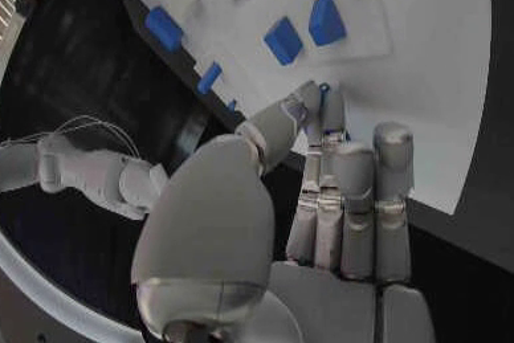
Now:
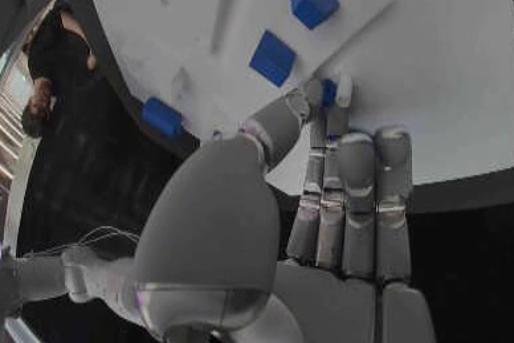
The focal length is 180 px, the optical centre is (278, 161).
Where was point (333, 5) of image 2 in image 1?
[341, 34]
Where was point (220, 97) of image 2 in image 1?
[227, 37]
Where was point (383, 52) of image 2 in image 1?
[370, 80]
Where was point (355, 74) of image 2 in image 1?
[344, 82]
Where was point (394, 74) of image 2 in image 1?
[373, 99]
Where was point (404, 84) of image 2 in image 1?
[379, 109]
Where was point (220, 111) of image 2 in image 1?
[223, 48]
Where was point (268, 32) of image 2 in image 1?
[286, 18]
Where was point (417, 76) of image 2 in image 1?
[391, 110]
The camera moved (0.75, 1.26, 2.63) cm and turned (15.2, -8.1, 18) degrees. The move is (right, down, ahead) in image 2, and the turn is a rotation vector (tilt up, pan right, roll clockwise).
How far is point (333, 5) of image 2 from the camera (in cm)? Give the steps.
In image 1: (341, 34)
Lens distortion: too large to triangulate
Estimated depth ≈ 6.1 cm
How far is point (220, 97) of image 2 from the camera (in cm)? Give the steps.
In image 1: (227, 37)
Lens distortion: too large to triangulate
Estimated depth ≈ 17.3 cm
